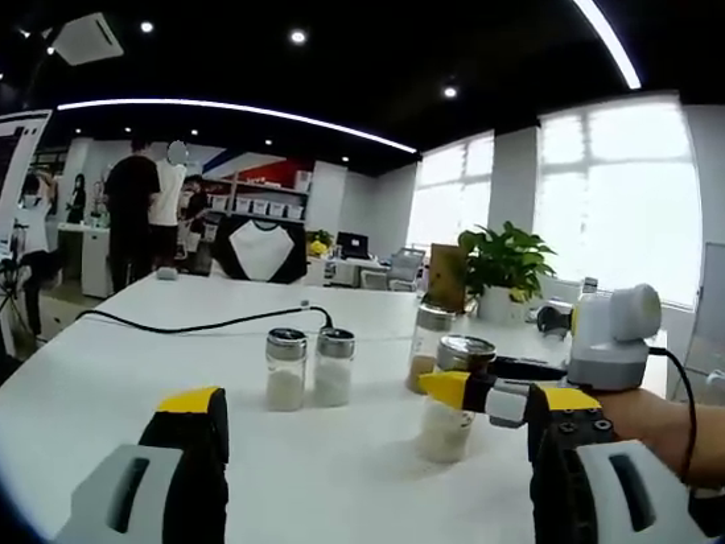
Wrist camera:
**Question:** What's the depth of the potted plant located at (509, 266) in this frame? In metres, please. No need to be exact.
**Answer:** 0.8 m

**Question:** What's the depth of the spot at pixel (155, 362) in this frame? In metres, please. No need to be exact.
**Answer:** 0.3 m

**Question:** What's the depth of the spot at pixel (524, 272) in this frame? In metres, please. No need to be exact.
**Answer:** 0.8 m

